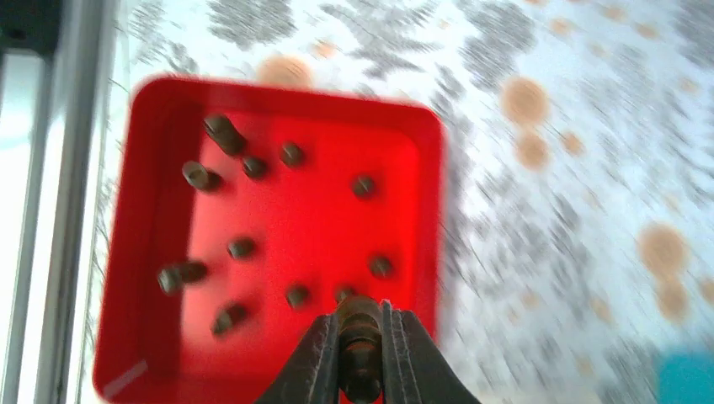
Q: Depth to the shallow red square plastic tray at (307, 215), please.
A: 26.0 centimeters
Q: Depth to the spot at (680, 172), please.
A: 31.3 centimeters
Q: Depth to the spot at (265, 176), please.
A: 25.8 centimeters
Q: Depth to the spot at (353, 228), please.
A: 26.4 centimeters
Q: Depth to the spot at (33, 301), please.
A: 23.0 centimeters
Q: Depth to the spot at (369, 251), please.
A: 26.4 centimeters
